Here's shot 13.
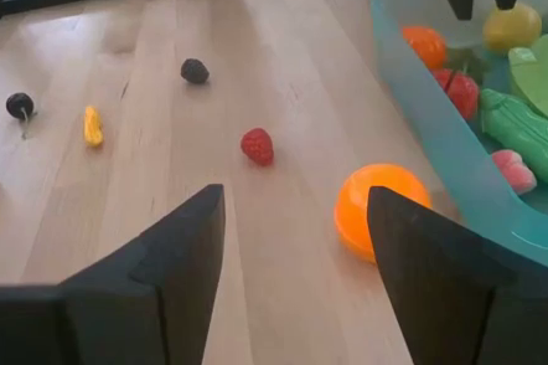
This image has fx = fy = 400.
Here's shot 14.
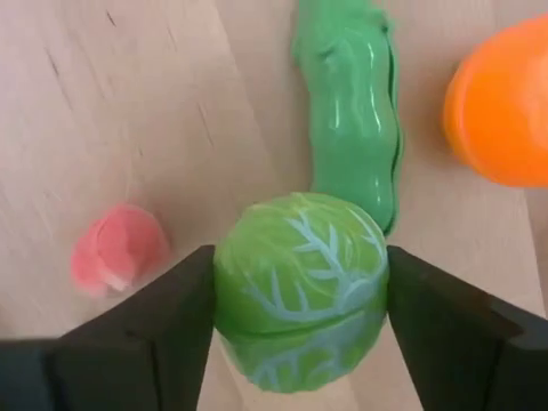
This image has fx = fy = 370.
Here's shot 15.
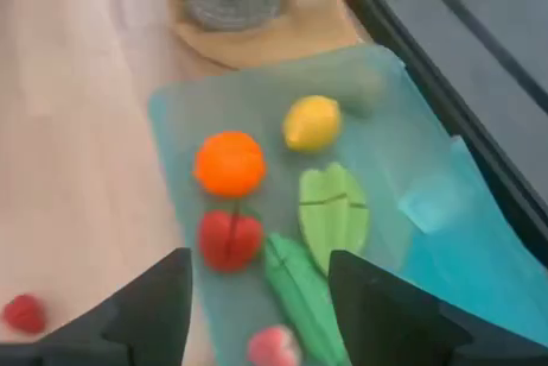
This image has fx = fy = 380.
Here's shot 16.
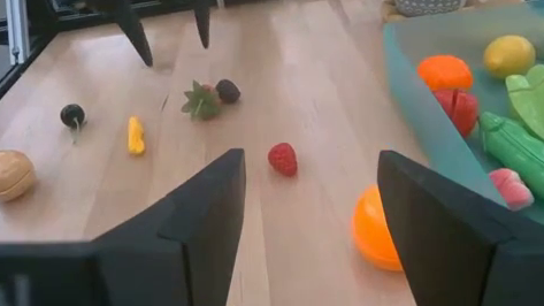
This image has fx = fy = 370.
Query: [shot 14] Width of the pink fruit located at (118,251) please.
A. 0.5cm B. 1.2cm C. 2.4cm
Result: C.
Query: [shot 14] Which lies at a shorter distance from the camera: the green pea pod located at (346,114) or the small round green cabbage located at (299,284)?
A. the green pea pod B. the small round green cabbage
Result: B.
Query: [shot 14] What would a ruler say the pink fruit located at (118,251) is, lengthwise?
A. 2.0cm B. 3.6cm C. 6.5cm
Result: B.
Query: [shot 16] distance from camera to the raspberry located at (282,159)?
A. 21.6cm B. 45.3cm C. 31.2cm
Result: C.
